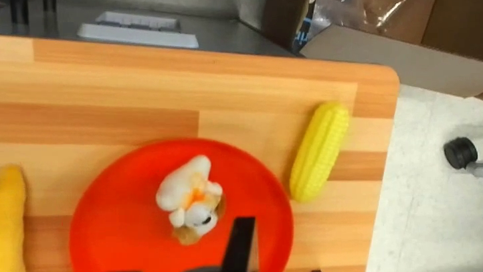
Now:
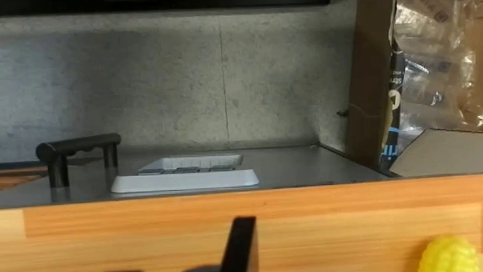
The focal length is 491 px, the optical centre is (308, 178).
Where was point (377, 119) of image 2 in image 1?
[294, 8]
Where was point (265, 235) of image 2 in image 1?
[208, 85]
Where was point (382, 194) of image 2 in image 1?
[293, 67]
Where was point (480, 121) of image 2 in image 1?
[379, 22]
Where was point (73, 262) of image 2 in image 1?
[69, 84]
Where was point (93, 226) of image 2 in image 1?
[86, 60]
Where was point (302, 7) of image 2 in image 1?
out of view
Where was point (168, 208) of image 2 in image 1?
[142, 55]
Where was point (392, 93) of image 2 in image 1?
out of view
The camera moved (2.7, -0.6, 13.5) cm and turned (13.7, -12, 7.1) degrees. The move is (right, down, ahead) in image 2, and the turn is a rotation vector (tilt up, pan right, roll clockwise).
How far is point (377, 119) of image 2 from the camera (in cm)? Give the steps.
In image 1: (294, 8)
Lens distortion: small
With the camera's turn undone = (294, 8) rotated by (-13.7, 12, -7.1) degrees = (383, 127)
Disparity in y = 127 - 119 = 8 px, too small to triangulate
Depth by eye: about 56.4 cm
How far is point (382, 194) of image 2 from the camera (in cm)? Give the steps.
In image 1: (293, 67)
Lens distortion: small
With the camera's turn undone = (293, 67) rotated by (-13.7, 12, -7.1) degrees = (390, 182)
Disparity in y = 182 - 194 = -12 px
Pixels from centre = 182 - 178 = 4 px
Depth = (focal length * move down - pixels from centre * move ahead) / disparity = (491 * (-0.6) - 4 * 13.5) / (-12) = (-294.6 - 54) / (-12) = -348.6 / (-12) = 29.1 cm
